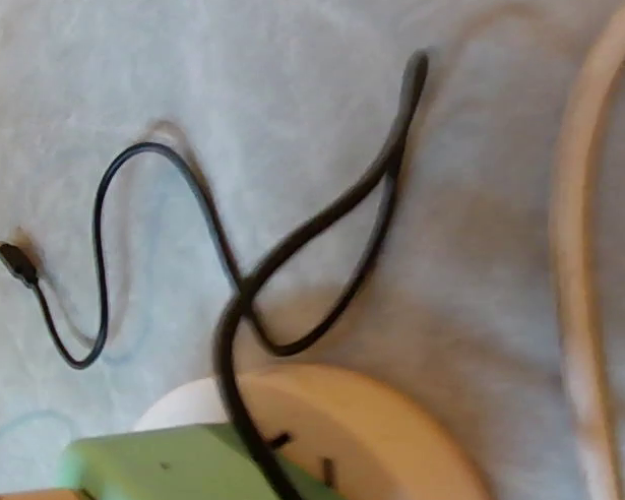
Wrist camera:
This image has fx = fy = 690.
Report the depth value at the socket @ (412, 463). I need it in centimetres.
13 cm
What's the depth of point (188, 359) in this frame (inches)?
8 in
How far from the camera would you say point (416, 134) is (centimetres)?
16 cm
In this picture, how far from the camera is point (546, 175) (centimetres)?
14 cm
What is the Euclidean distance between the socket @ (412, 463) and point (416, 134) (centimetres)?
7 cm
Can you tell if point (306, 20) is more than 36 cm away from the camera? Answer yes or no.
no
